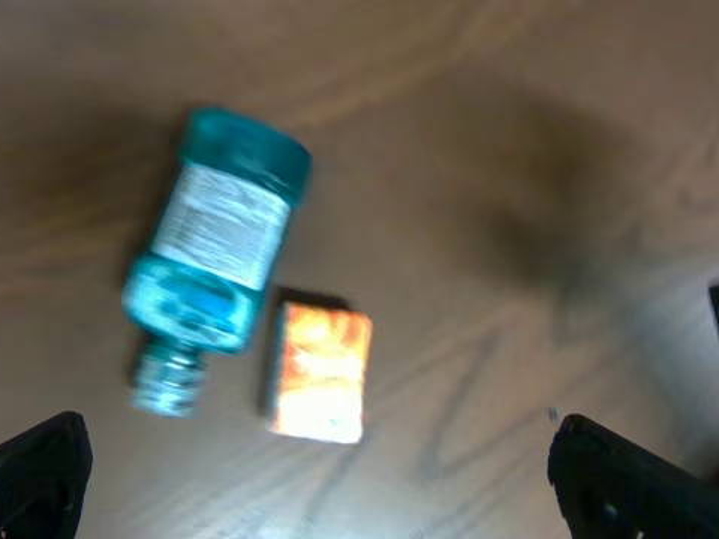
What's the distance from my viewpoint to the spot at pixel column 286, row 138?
11.0 in
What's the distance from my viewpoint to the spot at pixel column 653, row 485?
2.8 in
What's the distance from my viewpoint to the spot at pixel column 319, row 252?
12.1 in
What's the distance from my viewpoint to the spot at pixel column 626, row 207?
15.4 in
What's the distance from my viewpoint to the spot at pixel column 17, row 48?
10.6 in
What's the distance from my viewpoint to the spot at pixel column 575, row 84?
15.5 in
